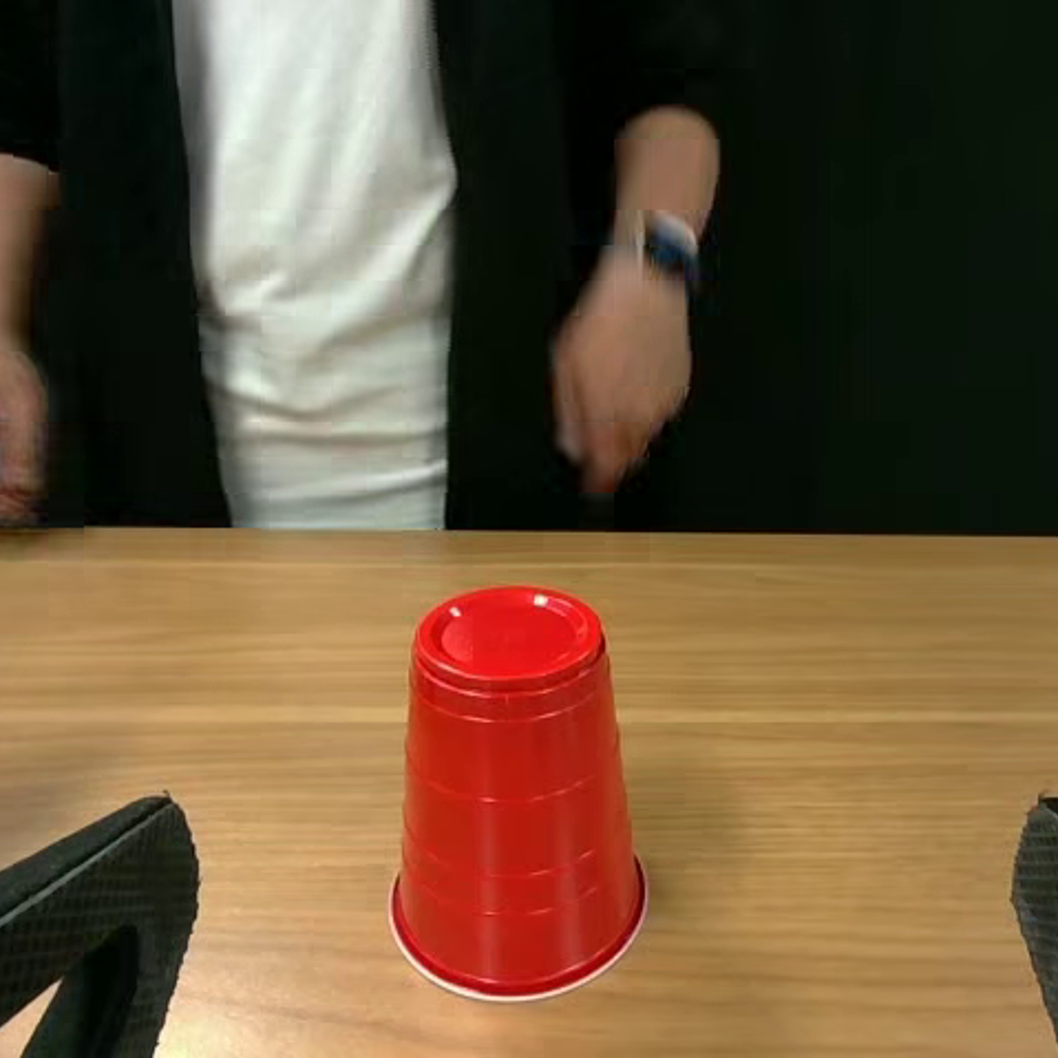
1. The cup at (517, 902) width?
Approximately 7.5 cm
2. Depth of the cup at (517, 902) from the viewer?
Approximately 27.8 cm
